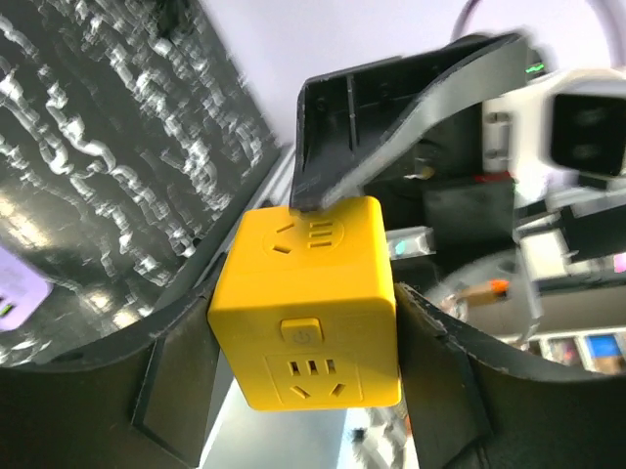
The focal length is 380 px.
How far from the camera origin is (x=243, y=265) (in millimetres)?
134

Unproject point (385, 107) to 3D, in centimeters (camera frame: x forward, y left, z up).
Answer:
(17.4, -3.3, 6.0)

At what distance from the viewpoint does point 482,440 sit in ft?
0.23

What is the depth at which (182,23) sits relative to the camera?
23.77 inches

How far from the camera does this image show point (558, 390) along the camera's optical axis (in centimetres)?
4.8

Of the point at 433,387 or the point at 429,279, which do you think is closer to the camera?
the point at 433,387

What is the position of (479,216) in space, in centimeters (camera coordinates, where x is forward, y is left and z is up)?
(21.7, -9.4, 1.2)

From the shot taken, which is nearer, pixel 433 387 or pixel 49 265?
pixel 433 387

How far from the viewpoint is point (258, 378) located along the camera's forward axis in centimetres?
13.5

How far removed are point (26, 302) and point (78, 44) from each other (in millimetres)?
305

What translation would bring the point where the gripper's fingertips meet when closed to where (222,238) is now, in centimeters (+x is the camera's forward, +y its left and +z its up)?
(43.8, 13.9, 1.8)

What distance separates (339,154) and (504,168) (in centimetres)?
11.1

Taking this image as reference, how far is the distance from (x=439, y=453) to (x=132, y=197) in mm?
450

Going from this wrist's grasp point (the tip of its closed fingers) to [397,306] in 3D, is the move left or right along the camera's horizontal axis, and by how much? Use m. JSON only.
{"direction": "right", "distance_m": 0.031}

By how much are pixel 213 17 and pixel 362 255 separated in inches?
28.57

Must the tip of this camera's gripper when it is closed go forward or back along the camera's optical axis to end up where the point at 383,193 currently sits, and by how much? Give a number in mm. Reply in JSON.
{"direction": "forward", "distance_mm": 82}

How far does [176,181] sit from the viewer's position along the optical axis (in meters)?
0.52

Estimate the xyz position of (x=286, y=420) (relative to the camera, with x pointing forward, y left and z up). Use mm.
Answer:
(618, 46, -298)

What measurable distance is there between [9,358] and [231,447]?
29.8 centimetres

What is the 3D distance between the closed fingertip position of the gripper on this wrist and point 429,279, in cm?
9.4

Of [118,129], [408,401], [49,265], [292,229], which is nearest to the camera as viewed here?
[408,401]

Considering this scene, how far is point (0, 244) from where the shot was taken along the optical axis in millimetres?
324

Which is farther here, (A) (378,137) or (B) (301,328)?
(A) (378,137)

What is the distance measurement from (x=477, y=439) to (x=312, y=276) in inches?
2.63

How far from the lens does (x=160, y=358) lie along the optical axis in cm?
8.2

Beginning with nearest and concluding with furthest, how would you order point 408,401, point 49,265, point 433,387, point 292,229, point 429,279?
point 433,387 < point 408,401 < point 292,229 < point 429,279 < point 49,265

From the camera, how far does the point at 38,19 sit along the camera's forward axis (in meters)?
0.40
